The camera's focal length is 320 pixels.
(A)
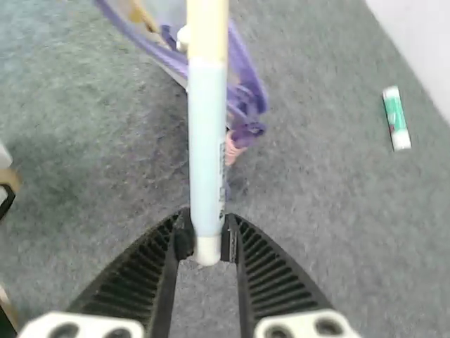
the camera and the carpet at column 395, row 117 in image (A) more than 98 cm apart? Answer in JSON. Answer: {"value": false}
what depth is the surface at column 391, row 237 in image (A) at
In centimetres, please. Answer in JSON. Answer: {"value_cm": 38.1}
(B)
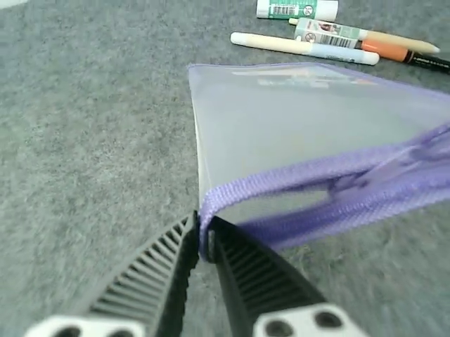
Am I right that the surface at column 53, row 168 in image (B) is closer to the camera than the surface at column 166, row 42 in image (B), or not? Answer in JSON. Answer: {"value": true}
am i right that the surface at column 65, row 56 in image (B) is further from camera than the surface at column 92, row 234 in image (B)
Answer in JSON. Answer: {"value": true}
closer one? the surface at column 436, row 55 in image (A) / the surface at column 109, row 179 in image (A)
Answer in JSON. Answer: {"value": "surface at column 109, row 179 in image (A)"}
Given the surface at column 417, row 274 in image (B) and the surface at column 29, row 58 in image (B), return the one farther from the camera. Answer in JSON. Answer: {"value": "surface at column 29, row 58 in image (B)"}
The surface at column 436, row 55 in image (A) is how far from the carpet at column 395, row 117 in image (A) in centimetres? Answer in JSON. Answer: {"value_cm": 10.5}
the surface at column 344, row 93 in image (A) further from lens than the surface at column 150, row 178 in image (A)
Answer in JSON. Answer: {"value": true}
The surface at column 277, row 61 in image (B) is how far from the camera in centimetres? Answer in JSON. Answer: {"value_cm": 27.4}
